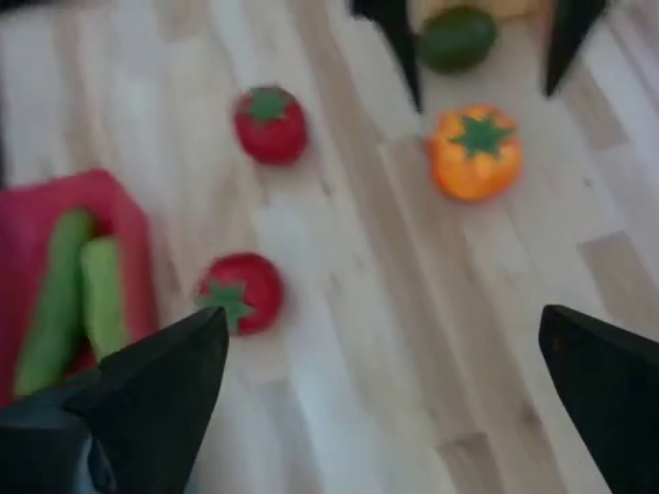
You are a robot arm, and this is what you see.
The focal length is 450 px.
pixel x=353, y=291 range from camera: 37.7 centimetres.
Euclidean distance pixel x=39, y=72 to pixel x=52, y=190: 19.4 centimetres.
pixel x=338, y=233 observed depth: 39.3 centimetres.
farther item, pixel x=633, y=397 vs pixel x=177, y=88: Pixel x=177, y=88.
measured distance pixel x=338, y=233 to pixel x=353, y=291: 5.3 centimetres.
depth at pixel x=52, y=190: 36.6 centimetres.
closer to camera (pixel x=126, y=450 vs pixel x=39, y=72): Pixel x=126, y=450.
